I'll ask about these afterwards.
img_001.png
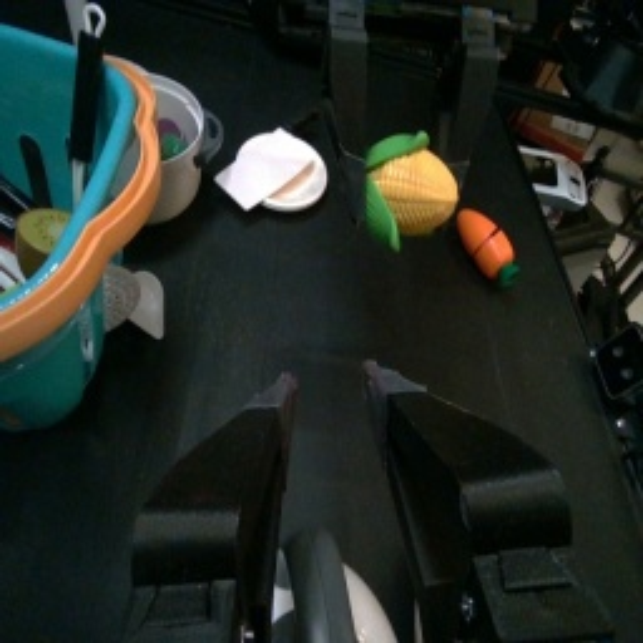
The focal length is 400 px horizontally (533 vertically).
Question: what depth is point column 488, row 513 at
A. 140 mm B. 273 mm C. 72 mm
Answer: C

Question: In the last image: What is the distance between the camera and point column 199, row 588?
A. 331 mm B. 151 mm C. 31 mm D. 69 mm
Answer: D

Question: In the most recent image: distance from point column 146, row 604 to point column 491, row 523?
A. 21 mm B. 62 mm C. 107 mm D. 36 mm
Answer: B

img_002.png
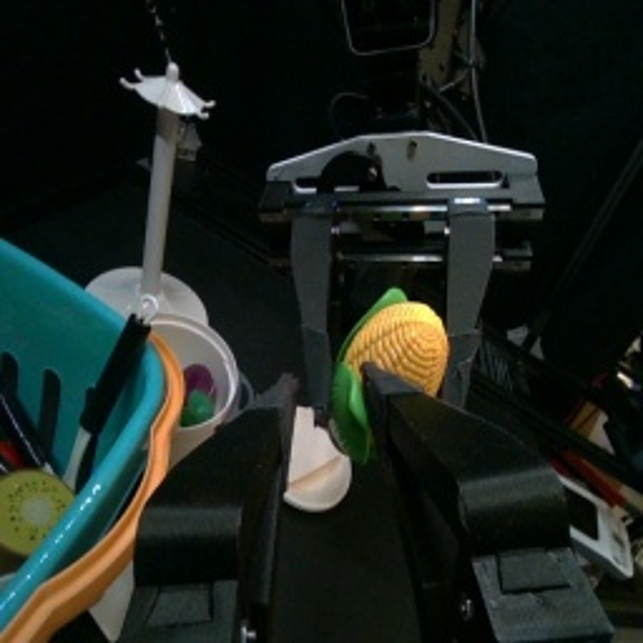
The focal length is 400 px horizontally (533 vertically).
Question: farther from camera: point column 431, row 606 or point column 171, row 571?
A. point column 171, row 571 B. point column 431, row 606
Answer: B

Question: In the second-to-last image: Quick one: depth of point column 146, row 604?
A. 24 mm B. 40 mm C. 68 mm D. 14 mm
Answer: C

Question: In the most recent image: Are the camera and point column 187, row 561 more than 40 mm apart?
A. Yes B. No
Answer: A

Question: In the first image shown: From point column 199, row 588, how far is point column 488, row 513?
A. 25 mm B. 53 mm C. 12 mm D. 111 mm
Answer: B

